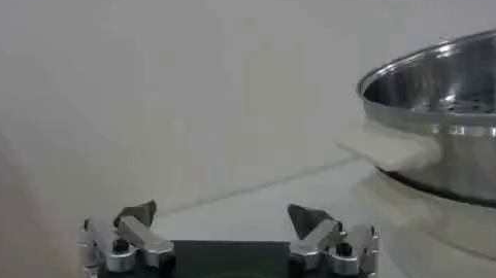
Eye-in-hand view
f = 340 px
approx. length of the handle at (x=397, y=149): 80 mm.
